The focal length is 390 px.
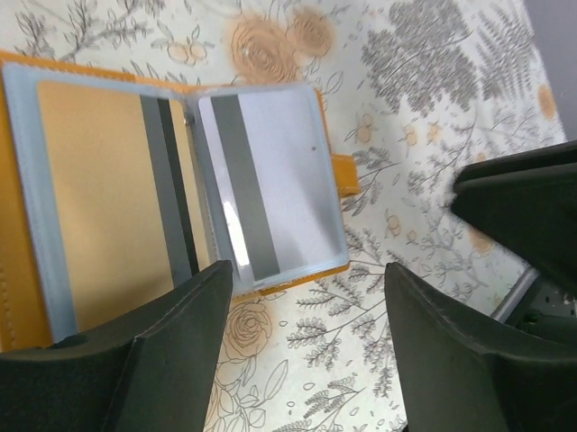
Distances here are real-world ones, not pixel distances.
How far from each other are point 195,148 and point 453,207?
0.111m

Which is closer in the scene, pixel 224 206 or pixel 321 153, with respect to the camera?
pixel 224 206

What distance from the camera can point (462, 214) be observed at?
0.128 metres

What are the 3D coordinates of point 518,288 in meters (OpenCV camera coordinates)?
(0.205, 0.064, 0.328)

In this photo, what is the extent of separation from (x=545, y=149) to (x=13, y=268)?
189 mm

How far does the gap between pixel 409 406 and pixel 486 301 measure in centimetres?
22.6

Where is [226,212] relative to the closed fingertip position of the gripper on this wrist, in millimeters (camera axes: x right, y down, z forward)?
(-35, -22, 24)

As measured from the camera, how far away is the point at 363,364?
0.222 meters

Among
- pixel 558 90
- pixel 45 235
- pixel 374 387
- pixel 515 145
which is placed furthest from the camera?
pixel 558 90

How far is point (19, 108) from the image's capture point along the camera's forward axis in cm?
13.3

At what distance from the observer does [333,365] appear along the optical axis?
0.211m

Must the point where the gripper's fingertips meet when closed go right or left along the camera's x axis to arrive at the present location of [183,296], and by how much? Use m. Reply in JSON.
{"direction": "left", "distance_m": 0.036}

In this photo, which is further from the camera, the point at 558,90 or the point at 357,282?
the point at 558,90

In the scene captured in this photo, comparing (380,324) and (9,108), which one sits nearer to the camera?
(9,108)

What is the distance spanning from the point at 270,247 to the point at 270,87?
0.077m

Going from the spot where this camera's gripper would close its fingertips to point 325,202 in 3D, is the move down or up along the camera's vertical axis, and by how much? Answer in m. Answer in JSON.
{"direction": "up", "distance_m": 0.027}

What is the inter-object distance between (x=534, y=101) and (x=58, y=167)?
0.439 meters

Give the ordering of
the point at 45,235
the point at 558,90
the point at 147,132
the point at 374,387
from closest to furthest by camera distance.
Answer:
the point at 45,235 < the point at 147,132 < the point at 374,387 < the point at 558,90

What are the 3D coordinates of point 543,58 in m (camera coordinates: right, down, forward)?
(0.314, -0.194, 0.454)

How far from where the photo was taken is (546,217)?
11.6 centimetres

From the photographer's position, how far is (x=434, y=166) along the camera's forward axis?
283 millimetres

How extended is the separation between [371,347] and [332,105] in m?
0.147

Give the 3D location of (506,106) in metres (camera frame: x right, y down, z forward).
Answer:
(0.210, -0.105, 0.358)

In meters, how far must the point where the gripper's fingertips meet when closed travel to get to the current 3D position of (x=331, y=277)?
0.072

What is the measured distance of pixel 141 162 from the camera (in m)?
0.155

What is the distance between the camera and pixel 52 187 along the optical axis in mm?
135

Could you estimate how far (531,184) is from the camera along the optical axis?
0.379 ft
